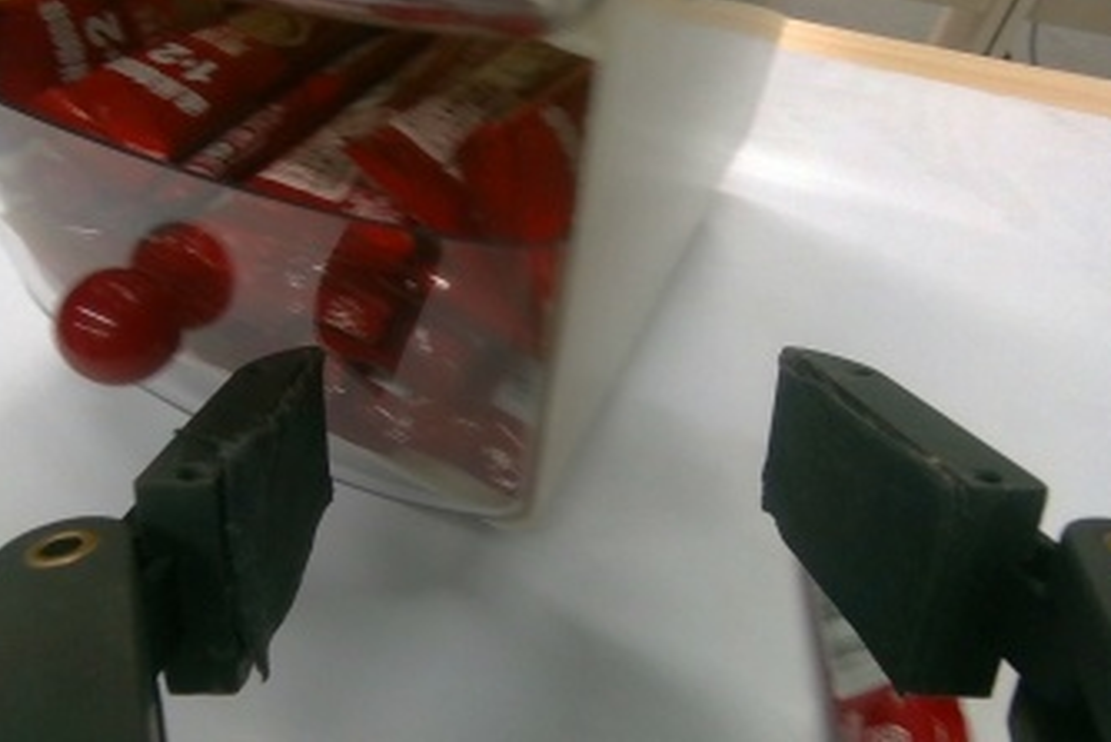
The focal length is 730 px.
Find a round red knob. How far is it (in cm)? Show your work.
Location: (118, 327)
Opposite edges: (76, 369), (158, 286)
Span in the image = sqrt((158 - 76)^2 + (369 - 286)^2) = 117 px
True span: about 1.6 cm
Distance = focal length * true span / span in the image = 730 * 1.6 / 117 = 10.0 cm
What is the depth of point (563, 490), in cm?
15.2
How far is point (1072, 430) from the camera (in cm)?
16.9
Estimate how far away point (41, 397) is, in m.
0.165
